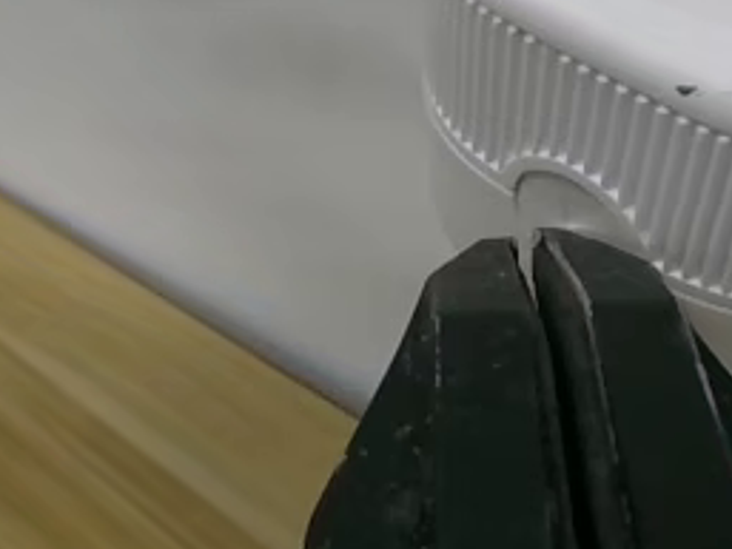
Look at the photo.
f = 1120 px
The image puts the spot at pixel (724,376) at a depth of 7.4 centimeters.
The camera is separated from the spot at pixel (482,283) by 8.1 centimeters.
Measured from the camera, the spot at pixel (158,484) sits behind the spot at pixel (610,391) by 32.4 centimeters.
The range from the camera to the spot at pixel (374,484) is 6.8 centimeters.
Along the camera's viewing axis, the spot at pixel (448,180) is 11.9 centimeters out.
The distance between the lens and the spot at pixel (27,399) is 43.5 centimeters.
